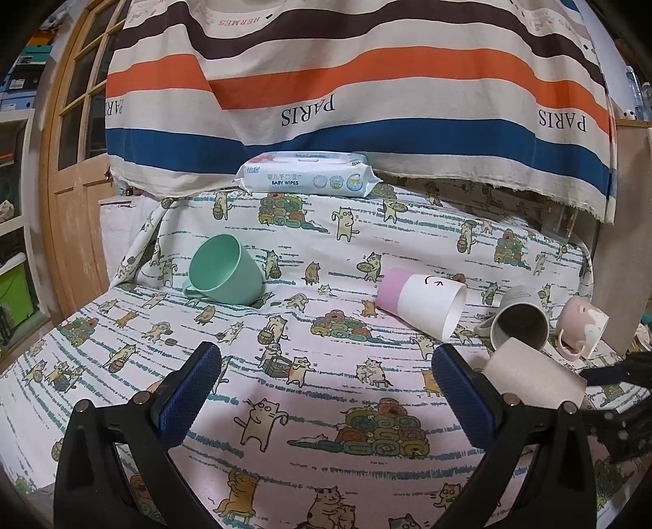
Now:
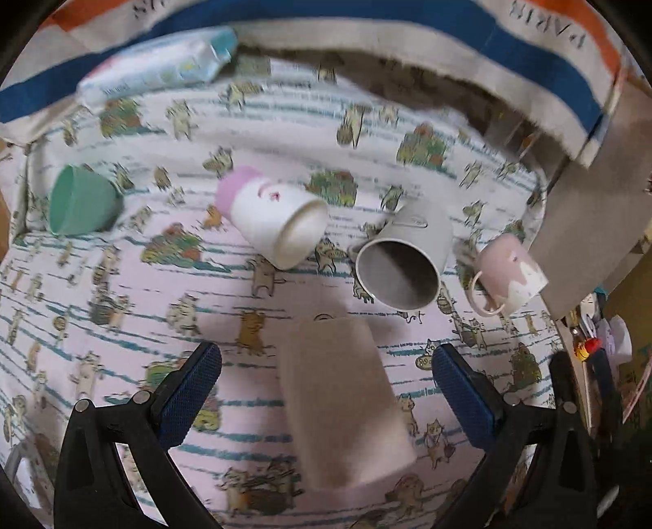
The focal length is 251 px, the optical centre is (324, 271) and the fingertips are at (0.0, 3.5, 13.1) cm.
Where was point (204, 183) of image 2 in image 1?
[351, 283]
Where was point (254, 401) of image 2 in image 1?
[452, 427]
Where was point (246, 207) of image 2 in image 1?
[414, 292]
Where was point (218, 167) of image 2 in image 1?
[369, 269]
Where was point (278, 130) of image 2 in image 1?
[419, 240]
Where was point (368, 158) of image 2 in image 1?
[476, 262]
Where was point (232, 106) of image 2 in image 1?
[387, 219]
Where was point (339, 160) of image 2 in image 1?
[457, 265]
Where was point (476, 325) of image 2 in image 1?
[569, 367]
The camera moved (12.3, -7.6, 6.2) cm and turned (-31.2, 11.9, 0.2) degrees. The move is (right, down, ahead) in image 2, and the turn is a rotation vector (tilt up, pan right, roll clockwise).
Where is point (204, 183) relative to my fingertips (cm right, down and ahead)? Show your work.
Match in image 1: (351, 283)
Lens distortion: too large to triangulate
Depth ≈ 28.7 cm
Right of the camera ≈ -15.7 cm
Down from the camera ≈ -11.6 cm
From the fingertips = (right, down, depth) - fingertips = (-15.7, -11.6, 28.7) - (0.0, 3.5, 13.1) = (-15.7, -15.1, 15.6) cm
Between the fingers? no
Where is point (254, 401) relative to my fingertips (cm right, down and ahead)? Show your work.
Match in image 1: (452, 427)
Lens distortion: too large to triangulate
Depth ≈ 17.0 cm
Right of the camera ≈ -5.4 cm
Down from the camera ≈ 10.0 cm
From the fingertips = (right, down, depth) - fingertips = (-5.4, 10.0, 17.0) - (0.0, 3.5, 13.1) = (-5.4, 6.5, 3.9) cm
Between the fingers? no
